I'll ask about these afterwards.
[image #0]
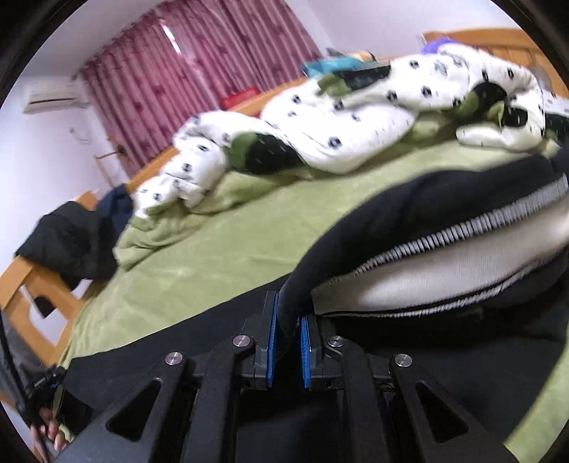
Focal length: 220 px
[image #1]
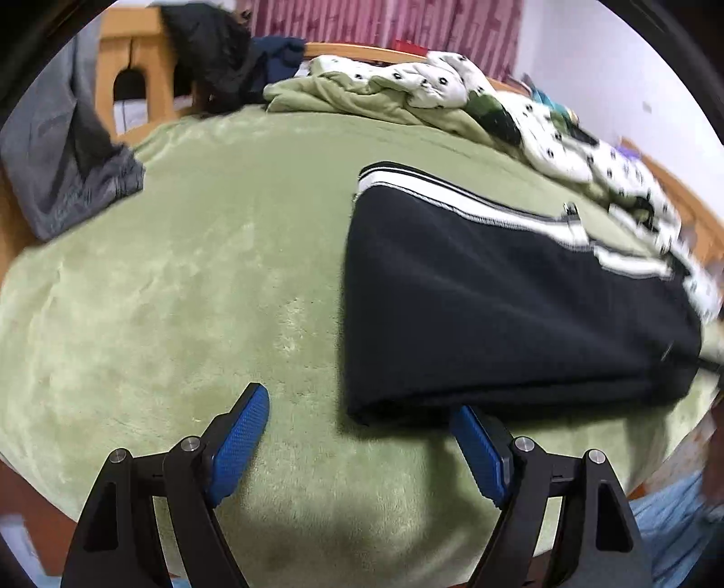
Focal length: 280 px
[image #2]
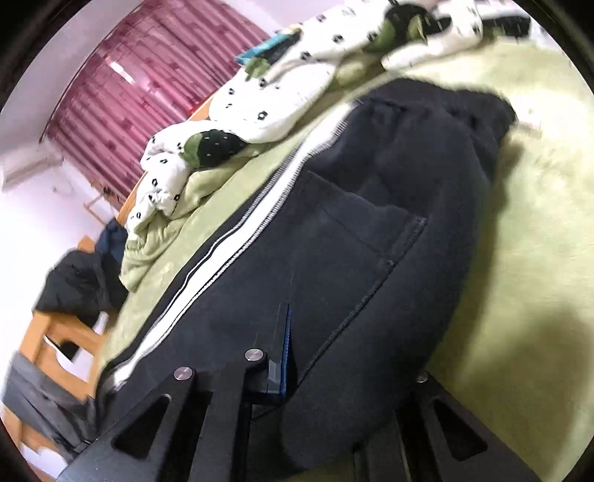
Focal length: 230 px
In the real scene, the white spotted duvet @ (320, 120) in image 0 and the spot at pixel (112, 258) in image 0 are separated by 37.0 inches, point to point.
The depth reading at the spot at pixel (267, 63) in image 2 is 16.8 inches.
